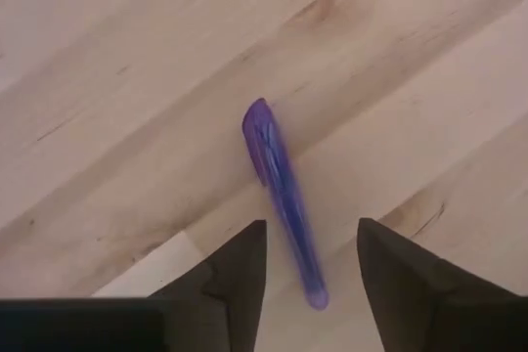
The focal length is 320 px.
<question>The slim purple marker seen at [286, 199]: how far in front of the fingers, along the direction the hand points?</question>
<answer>24mm</answer>
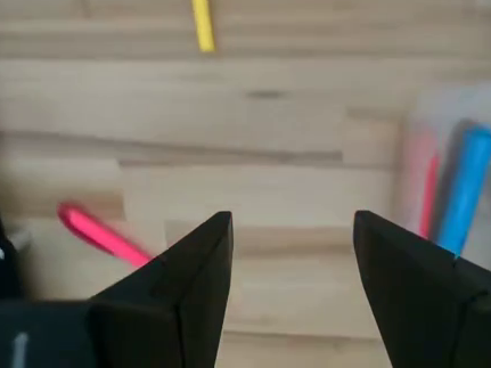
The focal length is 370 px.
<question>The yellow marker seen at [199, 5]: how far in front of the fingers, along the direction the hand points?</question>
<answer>132mm</answer>
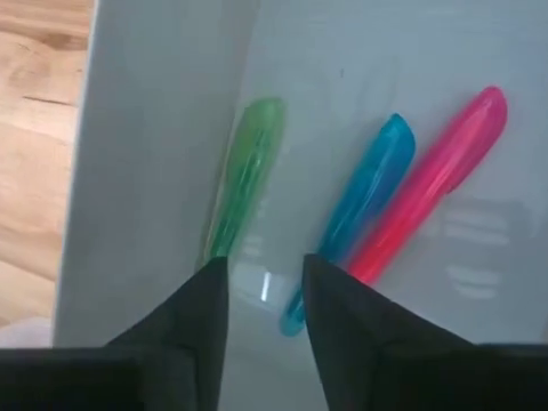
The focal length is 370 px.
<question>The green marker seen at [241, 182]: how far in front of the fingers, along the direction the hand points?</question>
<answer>52mm</answer>
